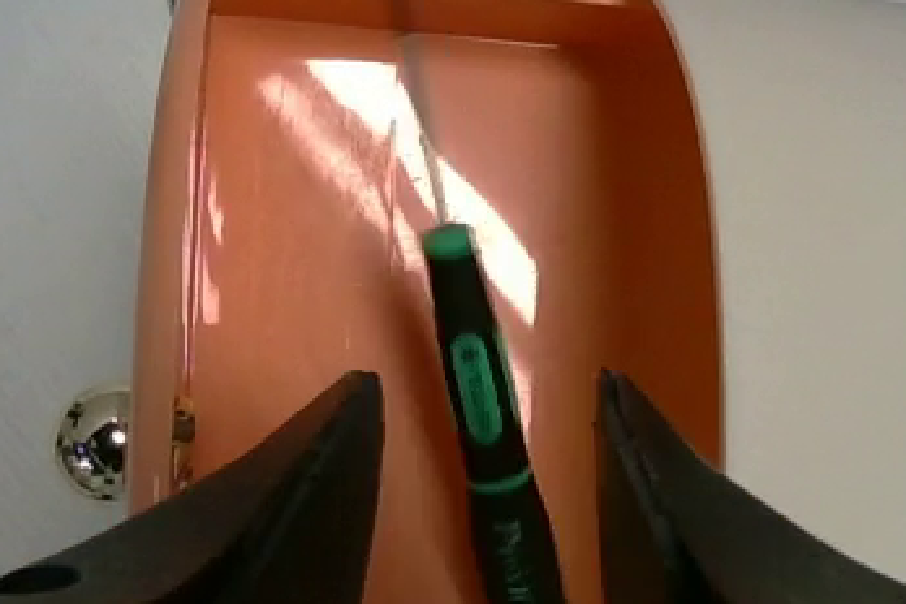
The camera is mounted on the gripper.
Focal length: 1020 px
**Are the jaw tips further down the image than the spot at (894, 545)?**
no

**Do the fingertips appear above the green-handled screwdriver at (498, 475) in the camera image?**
yes

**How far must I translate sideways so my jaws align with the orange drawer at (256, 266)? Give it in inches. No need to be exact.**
left by 2 in

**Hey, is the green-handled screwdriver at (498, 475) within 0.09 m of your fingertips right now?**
yes

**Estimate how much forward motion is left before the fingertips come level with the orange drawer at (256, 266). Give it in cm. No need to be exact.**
roughly 6 cm

